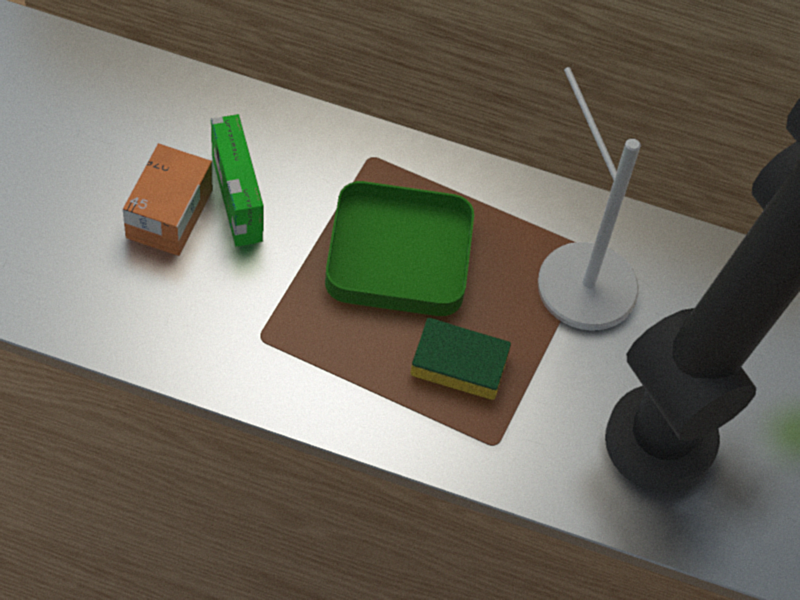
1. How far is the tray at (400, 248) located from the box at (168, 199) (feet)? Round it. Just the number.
1
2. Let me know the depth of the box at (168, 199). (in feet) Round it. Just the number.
7
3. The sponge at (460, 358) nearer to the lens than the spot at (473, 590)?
yep
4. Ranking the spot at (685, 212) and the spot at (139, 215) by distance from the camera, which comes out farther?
spot at (685, 212)
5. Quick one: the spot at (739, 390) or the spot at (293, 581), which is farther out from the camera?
spot at (293, 581)
